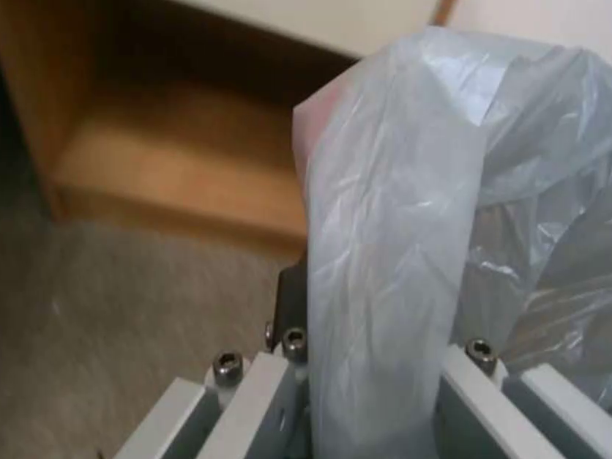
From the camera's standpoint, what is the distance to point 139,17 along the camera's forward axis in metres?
0.613

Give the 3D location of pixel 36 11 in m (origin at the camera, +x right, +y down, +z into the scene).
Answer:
(-0.279, -0.170, 0.365)

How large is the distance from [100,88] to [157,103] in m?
0.081

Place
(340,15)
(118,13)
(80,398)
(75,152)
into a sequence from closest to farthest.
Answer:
(340,15)
(80,398)
(75,152)
(118,13)

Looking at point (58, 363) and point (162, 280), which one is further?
point (162, 280)

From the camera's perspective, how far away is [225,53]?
0.641 metres

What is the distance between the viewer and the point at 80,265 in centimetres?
46.1

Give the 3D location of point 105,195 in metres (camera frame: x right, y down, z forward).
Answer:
(-0.259, -0.033, 0.457)

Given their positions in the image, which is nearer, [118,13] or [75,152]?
[75,152]

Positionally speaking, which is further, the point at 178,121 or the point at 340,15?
the point at 178,121

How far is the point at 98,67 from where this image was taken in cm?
51.9

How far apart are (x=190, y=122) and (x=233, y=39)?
17.4 centimetres

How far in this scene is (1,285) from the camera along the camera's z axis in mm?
425

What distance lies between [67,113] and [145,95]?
4.55 inches

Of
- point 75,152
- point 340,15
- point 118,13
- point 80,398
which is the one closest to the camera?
point 340,15

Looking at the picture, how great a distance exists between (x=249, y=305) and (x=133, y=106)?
28.2 centimetres

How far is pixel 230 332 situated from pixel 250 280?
0.218ft

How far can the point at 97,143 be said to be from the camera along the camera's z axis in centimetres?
48.0

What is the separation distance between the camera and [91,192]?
1.487 ft

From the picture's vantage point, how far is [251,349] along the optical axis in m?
0.469

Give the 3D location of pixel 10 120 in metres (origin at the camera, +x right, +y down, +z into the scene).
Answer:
(-0.436, -0.121, 0.520)

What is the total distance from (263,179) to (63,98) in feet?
0.866

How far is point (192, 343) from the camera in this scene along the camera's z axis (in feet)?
1.490
